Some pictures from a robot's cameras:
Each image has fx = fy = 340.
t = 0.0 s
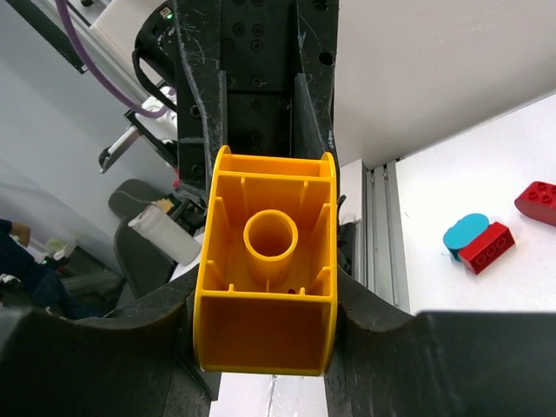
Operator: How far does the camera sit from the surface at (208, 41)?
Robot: 15.7 cm
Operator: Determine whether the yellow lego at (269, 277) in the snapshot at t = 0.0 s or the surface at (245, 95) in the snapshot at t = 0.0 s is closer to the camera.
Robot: the yellow lego at (269, 277) in the snapshot at t = 0.0 s
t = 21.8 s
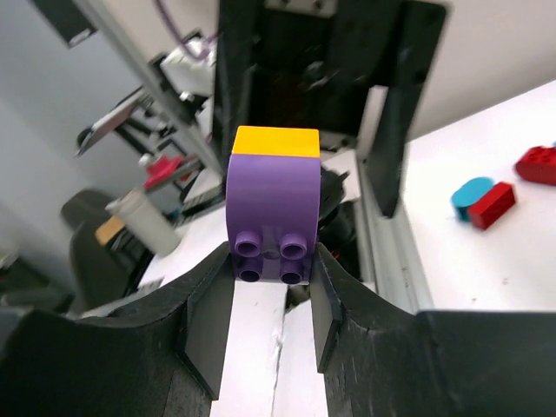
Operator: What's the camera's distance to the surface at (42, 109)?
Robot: 237.3 cm
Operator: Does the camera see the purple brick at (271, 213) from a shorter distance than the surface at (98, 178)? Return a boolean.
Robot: true
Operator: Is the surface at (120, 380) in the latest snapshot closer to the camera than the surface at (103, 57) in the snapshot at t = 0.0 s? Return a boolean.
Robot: true
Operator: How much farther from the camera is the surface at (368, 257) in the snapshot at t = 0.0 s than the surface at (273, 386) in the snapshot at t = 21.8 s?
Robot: 12.4 cm
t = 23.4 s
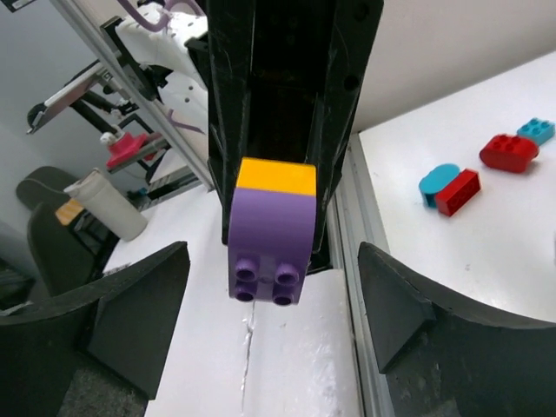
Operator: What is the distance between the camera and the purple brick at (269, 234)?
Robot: 12.6 cm
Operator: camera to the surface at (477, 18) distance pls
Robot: 62.9 cm
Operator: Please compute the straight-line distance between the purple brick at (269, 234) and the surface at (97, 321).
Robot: 6.3 cm
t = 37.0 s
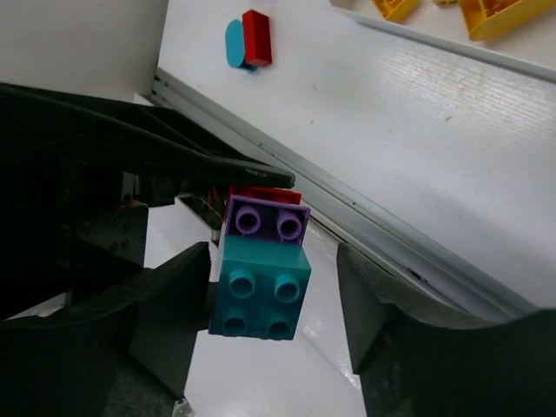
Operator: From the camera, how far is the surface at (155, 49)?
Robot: 70.1 cm
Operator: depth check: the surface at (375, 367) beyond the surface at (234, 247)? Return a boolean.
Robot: false
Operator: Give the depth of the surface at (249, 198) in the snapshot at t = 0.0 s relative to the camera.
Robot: 10.7 cm
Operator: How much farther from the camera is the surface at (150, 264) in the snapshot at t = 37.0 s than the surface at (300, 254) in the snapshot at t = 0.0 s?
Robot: 64.9 cm
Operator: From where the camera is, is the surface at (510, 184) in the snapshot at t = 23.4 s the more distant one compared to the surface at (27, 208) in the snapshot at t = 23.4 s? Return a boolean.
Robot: false
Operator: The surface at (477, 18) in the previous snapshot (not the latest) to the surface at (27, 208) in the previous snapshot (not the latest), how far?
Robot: 277.2 cm
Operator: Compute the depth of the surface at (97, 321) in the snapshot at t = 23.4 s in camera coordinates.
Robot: 7.9 cm
